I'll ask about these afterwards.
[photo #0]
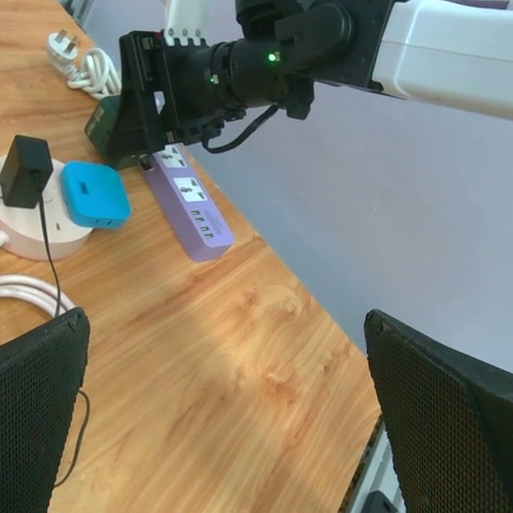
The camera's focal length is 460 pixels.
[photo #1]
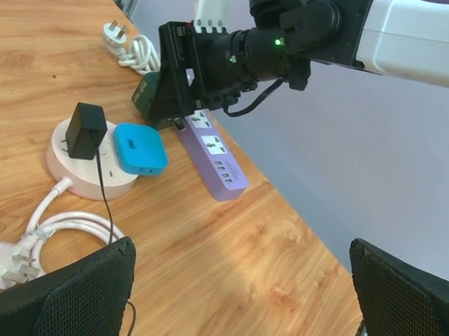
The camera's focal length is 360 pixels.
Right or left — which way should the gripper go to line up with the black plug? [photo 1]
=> Left.
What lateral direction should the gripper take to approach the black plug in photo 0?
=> Left.
